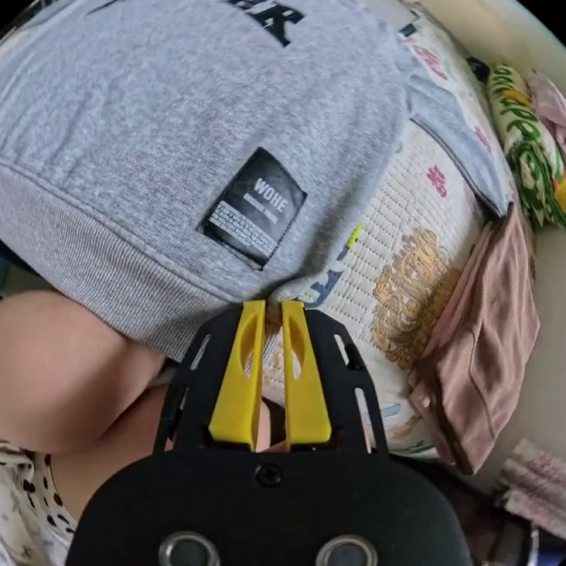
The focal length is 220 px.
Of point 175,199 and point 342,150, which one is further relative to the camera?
point 342,150

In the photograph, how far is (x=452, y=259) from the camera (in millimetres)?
346

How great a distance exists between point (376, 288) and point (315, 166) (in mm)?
166

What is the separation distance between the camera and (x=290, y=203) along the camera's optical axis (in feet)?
0.710

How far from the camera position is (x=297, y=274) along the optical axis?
0.232 m

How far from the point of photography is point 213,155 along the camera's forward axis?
0.591 ft

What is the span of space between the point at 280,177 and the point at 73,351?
25.2 centimetres

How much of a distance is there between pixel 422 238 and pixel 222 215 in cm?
29.8

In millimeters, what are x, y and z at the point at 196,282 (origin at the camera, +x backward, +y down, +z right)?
(-186, -1, -76)

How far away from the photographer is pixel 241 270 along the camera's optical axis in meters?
0.203

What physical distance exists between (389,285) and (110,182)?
33.8 centimetres

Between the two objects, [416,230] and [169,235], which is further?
[416,230]

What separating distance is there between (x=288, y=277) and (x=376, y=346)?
0.524 ft

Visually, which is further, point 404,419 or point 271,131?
point 404,419

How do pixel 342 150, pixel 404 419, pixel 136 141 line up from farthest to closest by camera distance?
pixel 404 419 > pixel 342 150 > pixel 136 141

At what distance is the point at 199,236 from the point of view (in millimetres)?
181

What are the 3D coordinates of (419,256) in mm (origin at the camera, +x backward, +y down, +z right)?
(-304, -45, 210)

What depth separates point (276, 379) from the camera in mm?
239

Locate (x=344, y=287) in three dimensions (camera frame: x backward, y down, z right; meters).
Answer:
(-0.260, 0.004, 0.074)

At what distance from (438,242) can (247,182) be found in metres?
0.326

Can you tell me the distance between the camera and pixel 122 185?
0.153m

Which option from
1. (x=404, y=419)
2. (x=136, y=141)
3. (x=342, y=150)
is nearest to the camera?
(x=136, y=141)

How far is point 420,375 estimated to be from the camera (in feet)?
0.967
